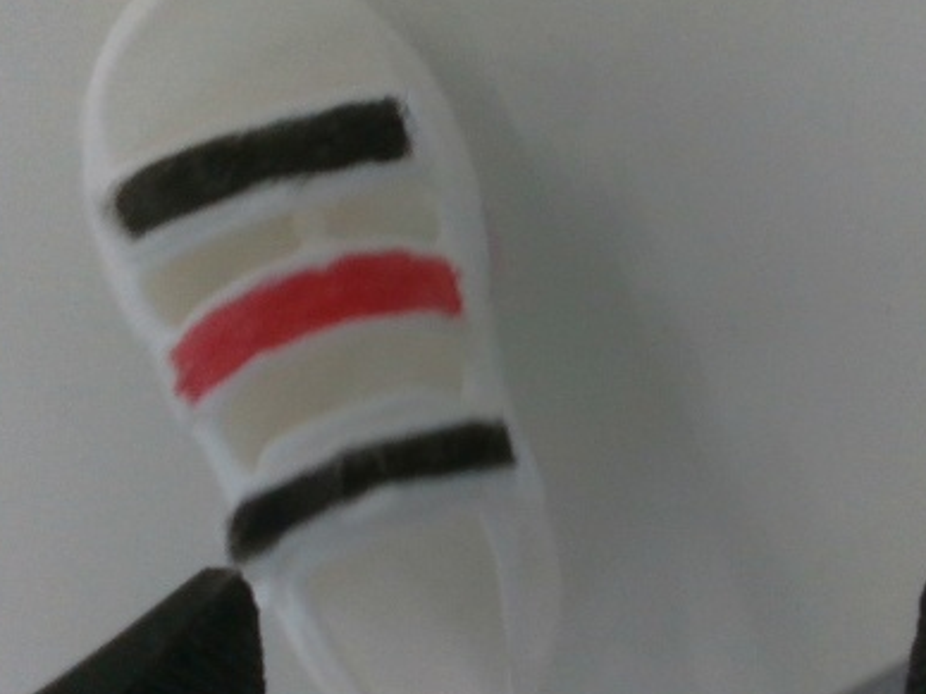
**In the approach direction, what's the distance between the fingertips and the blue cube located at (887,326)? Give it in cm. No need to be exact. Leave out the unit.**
not found

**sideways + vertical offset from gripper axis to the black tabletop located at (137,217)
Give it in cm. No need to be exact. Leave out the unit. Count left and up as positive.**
not in frame

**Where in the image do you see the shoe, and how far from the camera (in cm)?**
(311,337), 15 centimeters

